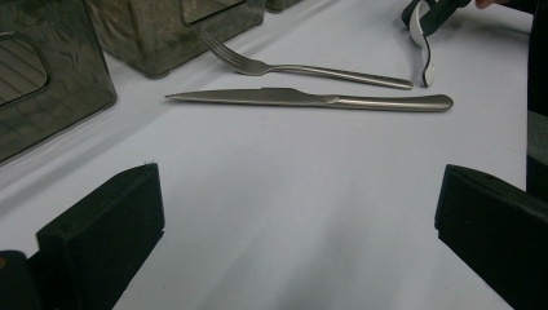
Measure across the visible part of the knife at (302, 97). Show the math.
Real span ≈ 22.1 cm
Endpoints: (184, 93), (452, 104)
Apparent span = sqrt((452 - 184)^2 + (104 - 93)^2) = 268 px
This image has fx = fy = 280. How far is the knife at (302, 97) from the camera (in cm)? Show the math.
Depth = focal length * real span / apparent span = 280 * 22.1 / 268 = 23.1 cm
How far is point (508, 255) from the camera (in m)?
0.063
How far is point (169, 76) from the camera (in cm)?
22.4
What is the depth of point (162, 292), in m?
0.126
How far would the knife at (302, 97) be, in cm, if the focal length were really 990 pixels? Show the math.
Depth = focal length * real span / apparent span = 990 * 22.1 / 268 = 81.6 cm
